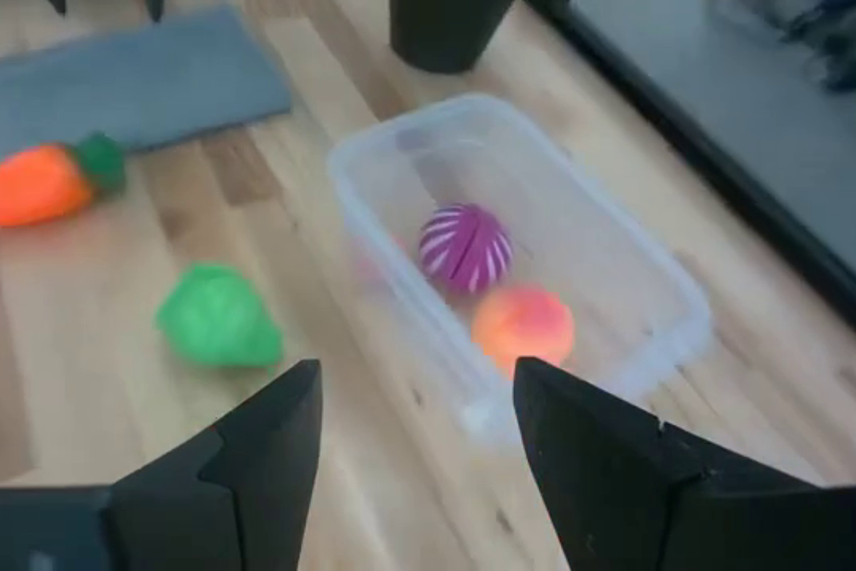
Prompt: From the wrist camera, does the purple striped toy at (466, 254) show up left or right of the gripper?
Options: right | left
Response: right

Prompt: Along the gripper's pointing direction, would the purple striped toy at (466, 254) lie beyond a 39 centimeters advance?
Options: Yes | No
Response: No

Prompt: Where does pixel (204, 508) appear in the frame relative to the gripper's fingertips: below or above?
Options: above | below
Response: below

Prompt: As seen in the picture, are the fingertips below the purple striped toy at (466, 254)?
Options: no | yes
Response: yes

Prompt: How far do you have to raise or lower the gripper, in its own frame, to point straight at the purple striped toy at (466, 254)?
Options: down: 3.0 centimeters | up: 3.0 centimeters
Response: down: 3.0 centimeters

